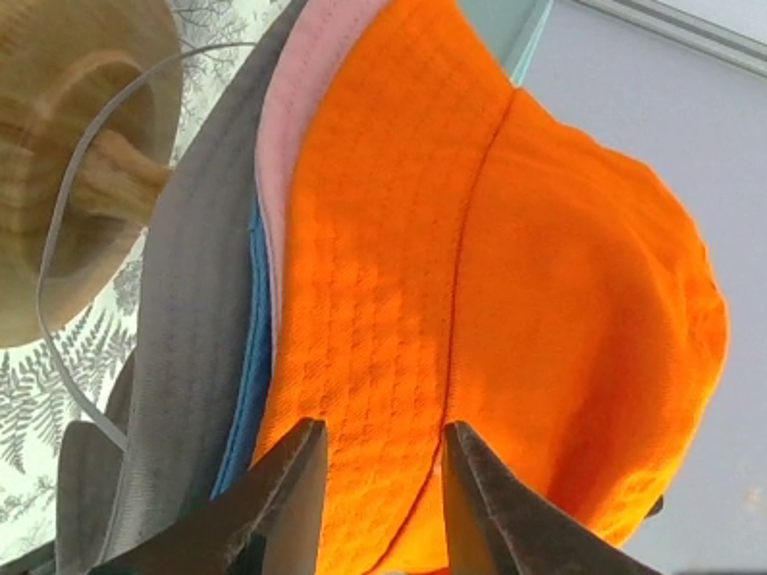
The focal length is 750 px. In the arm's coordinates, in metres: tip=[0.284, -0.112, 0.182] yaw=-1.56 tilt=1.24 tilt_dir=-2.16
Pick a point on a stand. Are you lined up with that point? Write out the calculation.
Stand: at (18, 143)
Where the gripper would land if lowered vertically: left of the picture
Offset right in the picture ≈ 0.037 m
Offset up in the picture ≈ -0.088 m
Picture right, in the arm's axes = (cos(yaw), sin(yaw)) = (cos(-1.56), sin(-1.56)) = (0.011, -1.000)
Picture up, in the arm's axes = (-sin(yaw), cos(yaw)) = (1.000, 0.011)
Move = offset right × picture right + offset up × picture up = 0.037 × (0.011, -1.000) + (-0.088) × (1.000, 0.011) = (-0.088, -0.038) m
Goal = tip + move = (0.284, -0.112) + (-0.088, -0.038) = (0.196, -0.150) m
Length of the move = √((-0.088)² + (-0.038)²) = 0.096 m
Lined up (within 0.02 m)? 0.096 ≥ 0.02, so no
